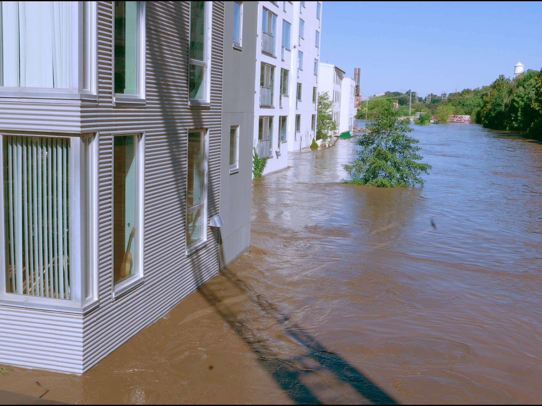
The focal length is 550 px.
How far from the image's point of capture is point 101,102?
679 centimetres

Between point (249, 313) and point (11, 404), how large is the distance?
4.52 m

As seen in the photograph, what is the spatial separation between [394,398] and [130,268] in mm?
3994

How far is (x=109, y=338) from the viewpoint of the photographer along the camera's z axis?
733 cm

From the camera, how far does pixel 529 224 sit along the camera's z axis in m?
19.4

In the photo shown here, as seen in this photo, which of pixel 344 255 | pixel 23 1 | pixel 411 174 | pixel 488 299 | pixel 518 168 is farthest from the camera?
pixel 518 168

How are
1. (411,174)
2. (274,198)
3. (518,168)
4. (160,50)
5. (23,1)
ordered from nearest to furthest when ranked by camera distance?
(23,1) → (160,50) → (274,198) → (411,174) → (518,168)

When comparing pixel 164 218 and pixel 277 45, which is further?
pixel 277 45

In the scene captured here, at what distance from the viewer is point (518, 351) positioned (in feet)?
28.4

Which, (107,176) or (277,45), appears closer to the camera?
(107,176)

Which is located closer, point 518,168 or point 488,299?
point 488,299

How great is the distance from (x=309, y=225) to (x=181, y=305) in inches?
343

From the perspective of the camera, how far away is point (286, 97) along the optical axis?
33434 millimetres

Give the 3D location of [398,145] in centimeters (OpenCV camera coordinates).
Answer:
(612, -278, 2650)

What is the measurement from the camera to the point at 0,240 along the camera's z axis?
6.72 metres

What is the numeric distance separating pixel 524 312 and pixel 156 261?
6.95 m

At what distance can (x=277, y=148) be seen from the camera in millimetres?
31499

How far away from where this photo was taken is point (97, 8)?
6.51m

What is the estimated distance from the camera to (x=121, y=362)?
23.8 ft

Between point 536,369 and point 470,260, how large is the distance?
6.44 m

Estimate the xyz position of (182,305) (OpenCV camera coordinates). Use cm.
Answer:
(-153, 179, 962)

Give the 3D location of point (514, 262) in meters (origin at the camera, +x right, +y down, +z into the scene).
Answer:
(6.25, 1.54, 14.17)

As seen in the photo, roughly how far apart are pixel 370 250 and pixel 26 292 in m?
9.88
